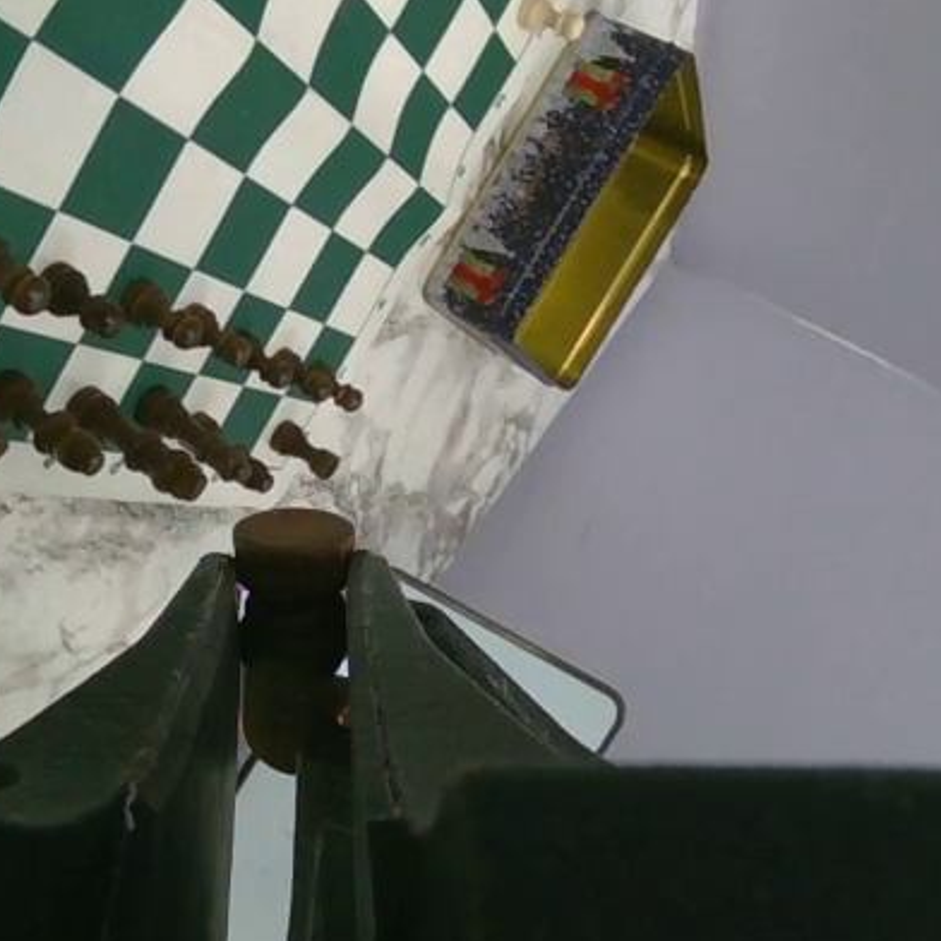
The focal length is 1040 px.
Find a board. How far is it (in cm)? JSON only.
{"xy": [207, 94], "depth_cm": 32.1}
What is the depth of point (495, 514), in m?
0.933
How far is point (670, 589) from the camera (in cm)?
87.6
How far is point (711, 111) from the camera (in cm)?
74.6
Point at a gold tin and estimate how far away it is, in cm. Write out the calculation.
Position in the image: (553, 248)
Edges: (493, 344), (676, 49)
Size in pixels = √((676 - 493)² + (344 - 49)²) = 347 px
Real size ≈ 16.7 cm
Depth = focal length × real size / size in pixels = 1040 × 16.7 / 347 = 50.1 cm
